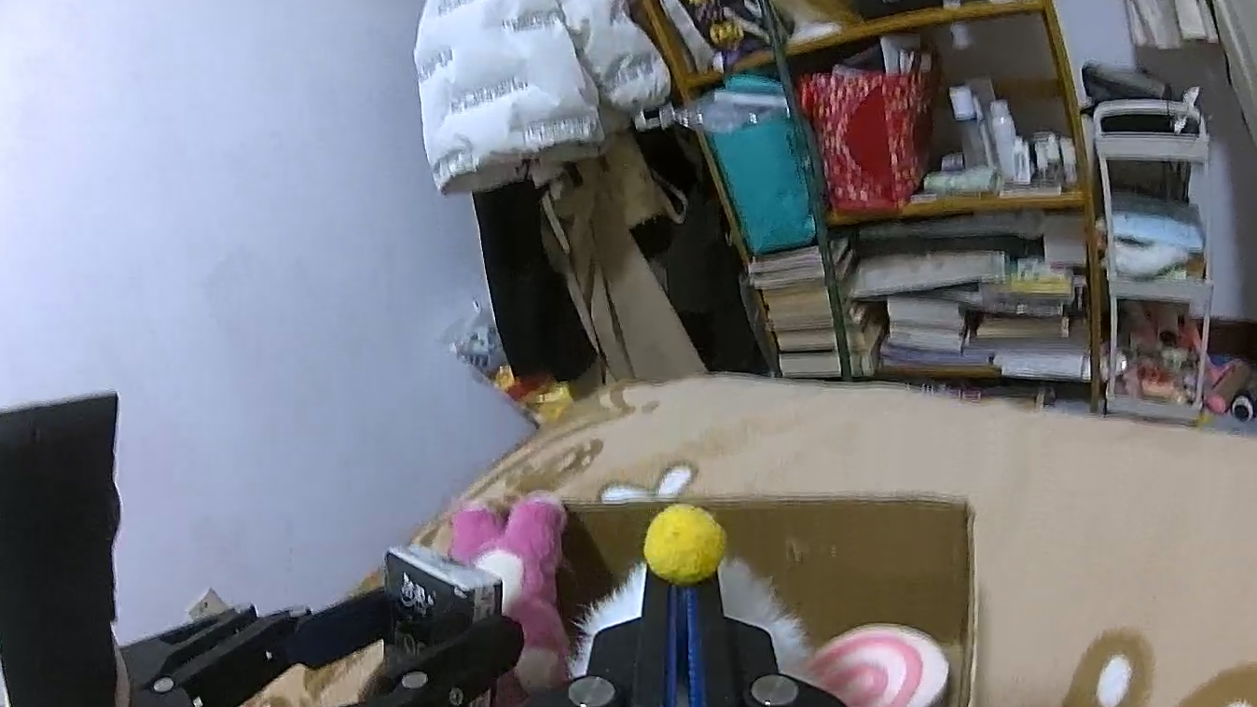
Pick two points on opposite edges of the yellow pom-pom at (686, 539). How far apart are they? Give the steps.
Real size ≈ 1.6 cm
Edge pixels: (666, 581), (702, 508)
Apparent size = √((702 - 666)² + (581 - 508)²) = 81 px
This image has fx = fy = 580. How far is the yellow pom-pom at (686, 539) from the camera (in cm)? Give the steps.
Depth = focal length × real size / apparent size = 580 × 1.6 / 81 = 11.5 cm
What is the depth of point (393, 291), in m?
1.149
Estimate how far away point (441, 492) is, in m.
1.305
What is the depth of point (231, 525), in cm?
93.7
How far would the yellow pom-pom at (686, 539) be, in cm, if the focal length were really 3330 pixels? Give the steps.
Depth = focal length × real size / apparent size = 3330 × 1.6 / 81 = 65.8 cm
